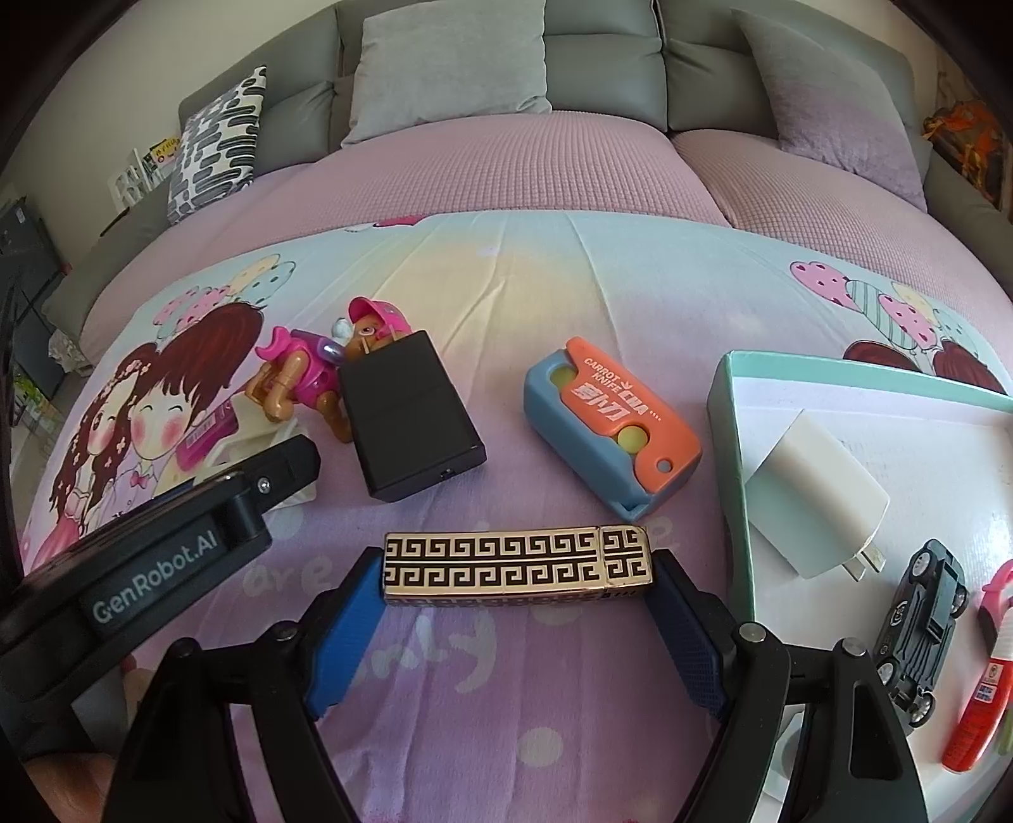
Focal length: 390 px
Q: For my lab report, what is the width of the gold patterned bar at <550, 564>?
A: ~0.021 m
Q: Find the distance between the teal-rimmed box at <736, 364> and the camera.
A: ~0.125 m
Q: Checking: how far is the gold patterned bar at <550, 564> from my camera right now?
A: ~0.107 m
